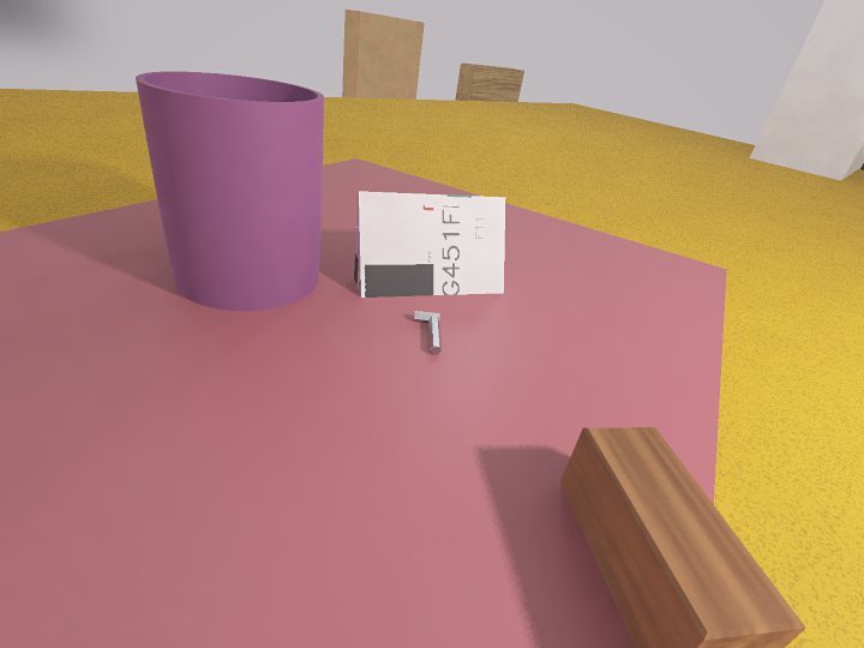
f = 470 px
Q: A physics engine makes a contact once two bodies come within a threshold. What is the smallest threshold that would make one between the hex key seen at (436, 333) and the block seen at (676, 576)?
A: 9.1 centimetres
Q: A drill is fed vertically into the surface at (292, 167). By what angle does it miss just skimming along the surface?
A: 0°
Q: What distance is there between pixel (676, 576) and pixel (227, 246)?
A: 22.9 centimetres
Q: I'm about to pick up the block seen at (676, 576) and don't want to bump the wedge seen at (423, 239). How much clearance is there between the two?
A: 15.3 centimetres
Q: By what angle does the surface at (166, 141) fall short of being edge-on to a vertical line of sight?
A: 0°
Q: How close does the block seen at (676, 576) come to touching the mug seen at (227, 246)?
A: 17.4 centimetres
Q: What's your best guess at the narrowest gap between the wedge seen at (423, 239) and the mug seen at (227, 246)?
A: 2.1 centimetres
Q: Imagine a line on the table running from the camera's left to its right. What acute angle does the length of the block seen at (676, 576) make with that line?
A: 81°
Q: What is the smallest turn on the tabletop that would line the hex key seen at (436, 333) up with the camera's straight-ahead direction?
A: 7°
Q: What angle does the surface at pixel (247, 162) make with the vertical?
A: 0°
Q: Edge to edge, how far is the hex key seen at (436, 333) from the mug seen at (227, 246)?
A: 6.5 centimetres
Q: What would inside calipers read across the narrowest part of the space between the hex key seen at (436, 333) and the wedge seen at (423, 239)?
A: 2.5 centimetres
